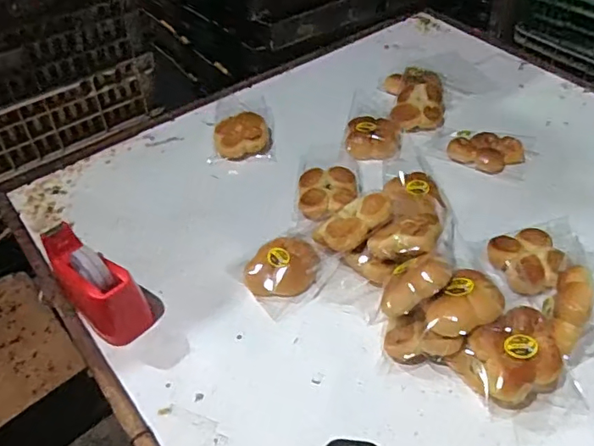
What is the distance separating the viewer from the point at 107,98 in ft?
3.54

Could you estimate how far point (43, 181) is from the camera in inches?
40.77

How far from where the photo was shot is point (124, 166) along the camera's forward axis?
1044mm

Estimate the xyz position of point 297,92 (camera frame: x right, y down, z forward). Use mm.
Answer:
(2, -290, 1171)

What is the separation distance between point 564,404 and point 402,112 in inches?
25.12

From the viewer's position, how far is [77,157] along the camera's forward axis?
1.08 metres

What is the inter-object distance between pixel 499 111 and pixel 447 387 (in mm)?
695

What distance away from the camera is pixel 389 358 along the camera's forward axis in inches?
28.13

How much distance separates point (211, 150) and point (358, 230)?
1.307ft

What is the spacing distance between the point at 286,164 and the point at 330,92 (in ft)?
0.84

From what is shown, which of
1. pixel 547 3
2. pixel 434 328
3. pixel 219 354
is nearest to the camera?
pixel 434 328

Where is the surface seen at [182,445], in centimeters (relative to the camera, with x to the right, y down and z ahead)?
(-14.3, 27.8, 66.4)

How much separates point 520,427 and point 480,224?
0.35 m

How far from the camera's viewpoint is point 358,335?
74.5 centimetres

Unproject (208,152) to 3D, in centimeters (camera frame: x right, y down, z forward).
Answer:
(-17.5, -14.0, 104.9)

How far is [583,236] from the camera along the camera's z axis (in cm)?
85.3

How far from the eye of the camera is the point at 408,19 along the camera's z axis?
4.675 ft

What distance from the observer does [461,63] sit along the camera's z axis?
4.099 feet

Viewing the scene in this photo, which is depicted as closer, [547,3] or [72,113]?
[72,113]

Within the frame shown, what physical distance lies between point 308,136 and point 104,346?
1.819ft

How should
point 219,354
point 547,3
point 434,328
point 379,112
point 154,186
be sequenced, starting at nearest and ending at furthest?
point 434,328 < point 219,354 < point 154,186 < point 379,112 < point 547,3

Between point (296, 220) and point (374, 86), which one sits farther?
point (374, 86)

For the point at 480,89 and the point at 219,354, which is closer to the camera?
the point at 219,354
